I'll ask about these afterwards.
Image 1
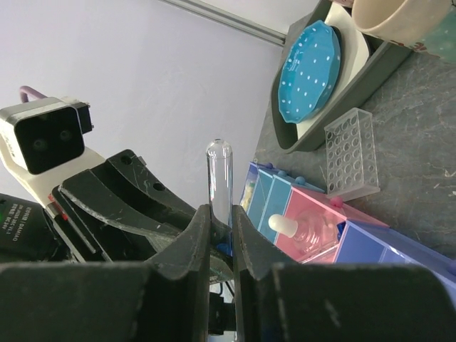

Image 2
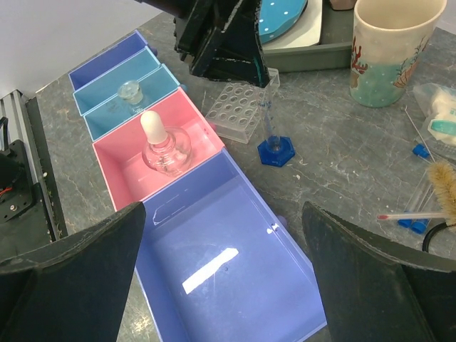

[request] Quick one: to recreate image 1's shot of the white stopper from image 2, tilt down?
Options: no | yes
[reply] no
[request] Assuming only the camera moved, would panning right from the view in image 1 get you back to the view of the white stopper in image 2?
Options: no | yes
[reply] yes
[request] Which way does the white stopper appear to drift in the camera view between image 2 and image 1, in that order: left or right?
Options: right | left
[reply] right
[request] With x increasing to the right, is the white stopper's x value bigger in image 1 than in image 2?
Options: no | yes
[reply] yes
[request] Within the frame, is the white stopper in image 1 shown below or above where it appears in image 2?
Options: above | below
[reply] below
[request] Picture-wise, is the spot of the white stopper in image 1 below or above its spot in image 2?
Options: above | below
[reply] below
